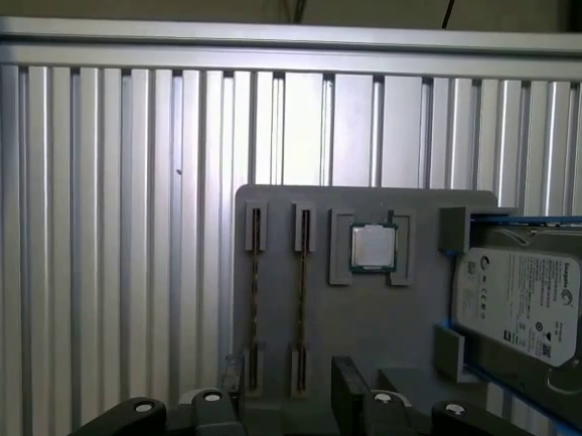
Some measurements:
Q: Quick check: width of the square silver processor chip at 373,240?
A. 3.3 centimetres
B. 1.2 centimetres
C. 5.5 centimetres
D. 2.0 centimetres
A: A. 3.3 centimetres
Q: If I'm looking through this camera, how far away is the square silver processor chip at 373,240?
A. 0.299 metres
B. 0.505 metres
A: A. 0.299 metres
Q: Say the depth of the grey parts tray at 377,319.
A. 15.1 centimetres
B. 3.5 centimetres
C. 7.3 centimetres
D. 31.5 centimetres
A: D. 31.5 centimetres
